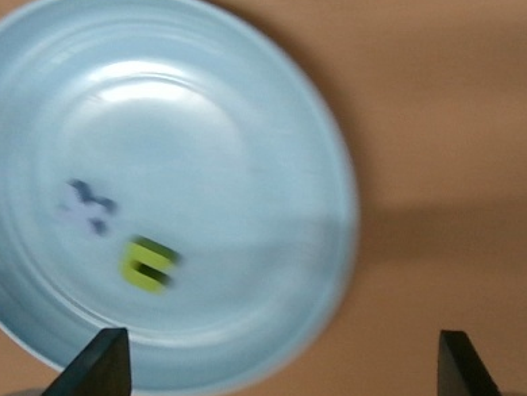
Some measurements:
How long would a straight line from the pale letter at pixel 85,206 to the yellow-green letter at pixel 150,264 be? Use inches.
1.7
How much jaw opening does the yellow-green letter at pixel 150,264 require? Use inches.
1.0
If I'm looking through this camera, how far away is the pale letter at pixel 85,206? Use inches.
10.1
